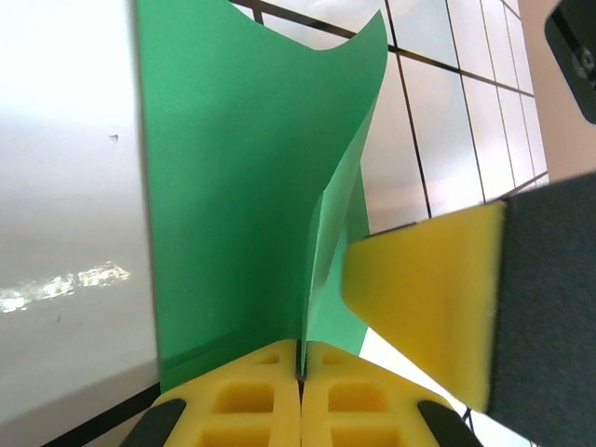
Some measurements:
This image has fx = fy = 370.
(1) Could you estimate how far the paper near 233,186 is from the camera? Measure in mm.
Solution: 101 mm.
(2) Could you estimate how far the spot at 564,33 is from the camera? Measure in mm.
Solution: 118 mm.
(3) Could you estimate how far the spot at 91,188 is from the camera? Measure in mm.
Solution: 77 mm.
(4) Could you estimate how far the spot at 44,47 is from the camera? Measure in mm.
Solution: 73 mm.
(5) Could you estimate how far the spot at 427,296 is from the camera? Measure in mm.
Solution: 70 mm.
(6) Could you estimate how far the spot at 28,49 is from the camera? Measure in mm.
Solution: 71 mm.
